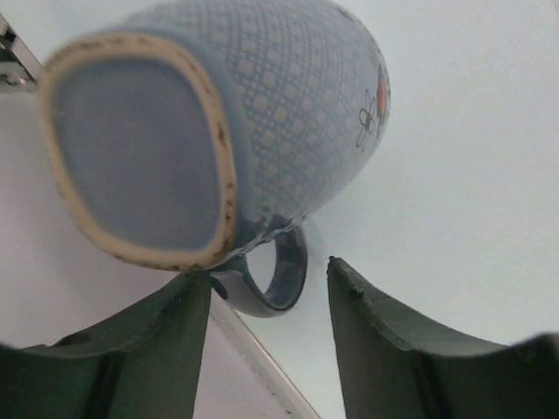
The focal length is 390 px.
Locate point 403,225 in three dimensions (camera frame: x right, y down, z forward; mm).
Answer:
(45, 6, 142)

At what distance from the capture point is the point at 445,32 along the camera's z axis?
0.379 ft

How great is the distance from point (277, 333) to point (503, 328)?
95 mm

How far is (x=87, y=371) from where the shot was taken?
49 millimetres

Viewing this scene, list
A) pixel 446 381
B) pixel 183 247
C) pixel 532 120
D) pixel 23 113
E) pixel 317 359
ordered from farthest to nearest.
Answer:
pixel 23 113 > pixel 317 359 > pixel 532 120 > pixel 183 247 > pixel 446 381

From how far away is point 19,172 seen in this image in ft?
0.653

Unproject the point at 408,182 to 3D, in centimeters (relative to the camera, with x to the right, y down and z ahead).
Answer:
(4.5, -0.9, 13.5)

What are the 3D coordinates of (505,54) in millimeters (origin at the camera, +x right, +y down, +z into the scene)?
(65, -44, 112)

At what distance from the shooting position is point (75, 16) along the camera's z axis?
0.161m

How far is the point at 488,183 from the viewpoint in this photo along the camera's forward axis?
4.96 inches

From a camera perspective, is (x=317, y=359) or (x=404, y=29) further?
(x=317, y=359)

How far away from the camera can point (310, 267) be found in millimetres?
163

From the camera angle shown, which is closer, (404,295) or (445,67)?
(445,67)

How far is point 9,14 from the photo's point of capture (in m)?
0.174

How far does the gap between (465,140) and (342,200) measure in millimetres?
46

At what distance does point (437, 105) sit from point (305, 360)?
127mm

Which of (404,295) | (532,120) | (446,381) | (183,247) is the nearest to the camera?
(446,381)

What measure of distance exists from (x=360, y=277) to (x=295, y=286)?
3.4 centimetres

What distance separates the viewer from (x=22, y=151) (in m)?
0.204

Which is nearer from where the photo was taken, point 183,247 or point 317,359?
point 183,247

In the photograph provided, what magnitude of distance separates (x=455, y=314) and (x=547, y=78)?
3.37 inches

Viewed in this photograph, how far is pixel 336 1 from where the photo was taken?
0.403ft
